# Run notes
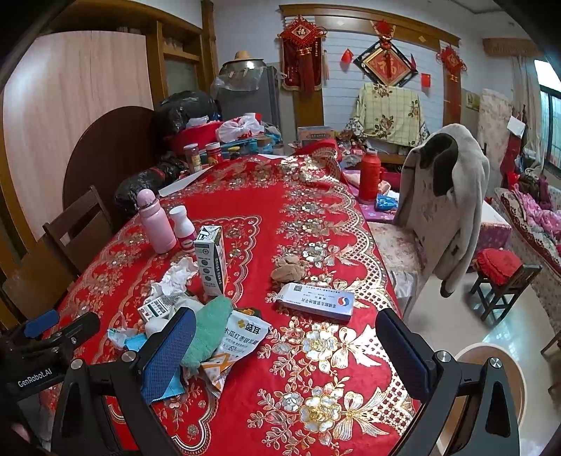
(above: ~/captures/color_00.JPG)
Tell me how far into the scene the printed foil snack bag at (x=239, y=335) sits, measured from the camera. 29.0 cm.
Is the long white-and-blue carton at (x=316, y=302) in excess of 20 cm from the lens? Yes.
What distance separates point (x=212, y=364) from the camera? 23.2 cm.
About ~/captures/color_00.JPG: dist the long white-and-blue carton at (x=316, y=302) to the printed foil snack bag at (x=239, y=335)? 12.8 cm.
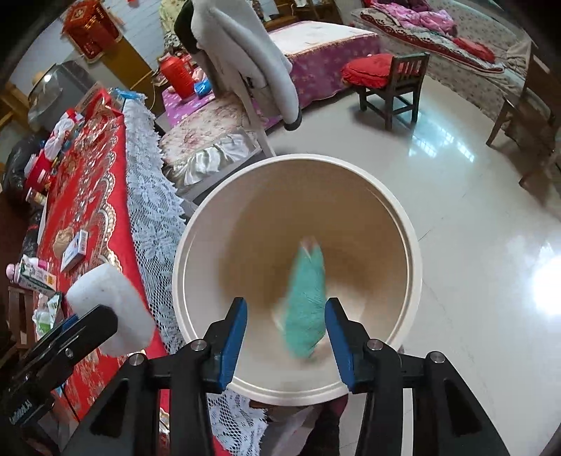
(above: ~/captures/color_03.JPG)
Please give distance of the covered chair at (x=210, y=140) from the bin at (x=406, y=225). 71.9 cm.
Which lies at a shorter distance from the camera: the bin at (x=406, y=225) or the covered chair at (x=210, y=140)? The bin.
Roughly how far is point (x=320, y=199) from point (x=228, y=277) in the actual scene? 18.2 cm.
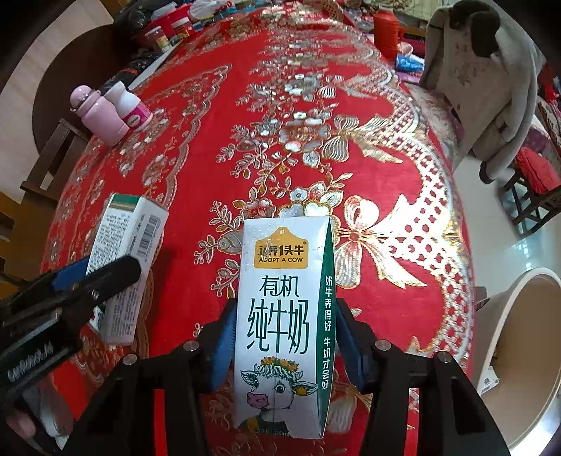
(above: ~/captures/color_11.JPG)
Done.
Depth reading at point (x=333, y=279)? 10.2 cm.
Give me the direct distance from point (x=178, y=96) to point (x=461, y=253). 46.4 cm.
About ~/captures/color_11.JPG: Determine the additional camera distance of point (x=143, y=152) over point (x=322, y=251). 14.1 cm.
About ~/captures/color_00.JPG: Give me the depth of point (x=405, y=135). 219.3 cm.
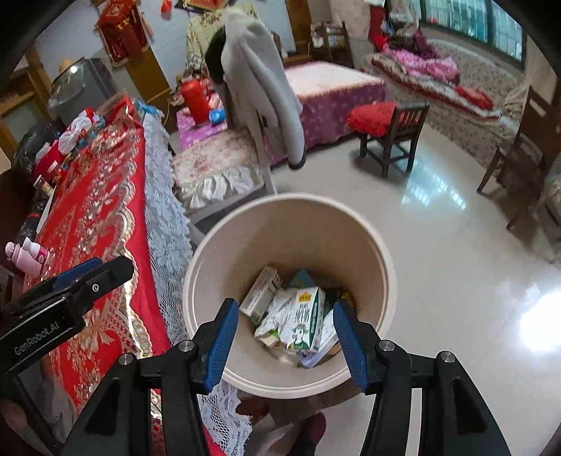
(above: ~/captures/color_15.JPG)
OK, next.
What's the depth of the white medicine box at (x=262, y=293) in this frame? 41.0 cm.
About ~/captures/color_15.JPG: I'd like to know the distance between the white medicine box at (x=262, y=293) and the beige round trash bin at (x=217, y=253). 13.2 cm.
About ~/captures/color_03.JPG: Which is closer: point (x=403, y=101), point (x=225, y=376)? Point (x=225, y=376).
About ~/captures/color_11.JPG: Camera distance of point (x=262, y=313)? 10.0 cm.
